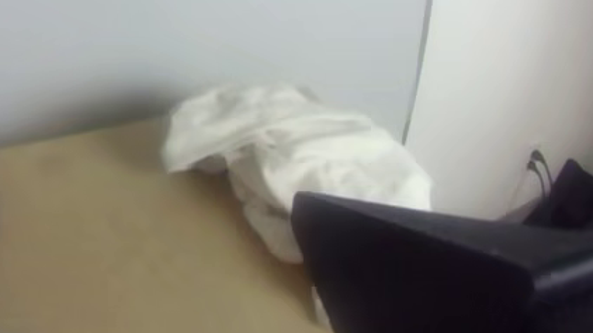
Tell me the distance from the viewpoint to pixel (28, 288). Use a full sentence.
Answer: The camera sees pixel (28, 288) at a depth of 343 millimetres.
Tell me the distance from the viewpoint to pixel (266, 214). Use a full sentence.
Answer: The camera sees pixel (266, 214) at a depth of 410 millimetres.
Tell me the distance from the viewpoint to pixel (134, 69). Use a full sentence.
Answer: The camera sees pixel (134, 69) at a depth of 614 millimetres.
